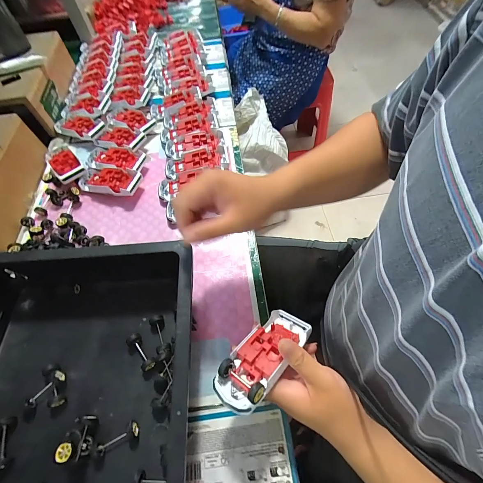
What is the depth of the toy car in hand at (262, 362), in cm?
29.7
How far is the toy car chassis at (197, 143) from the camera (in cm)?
54.8
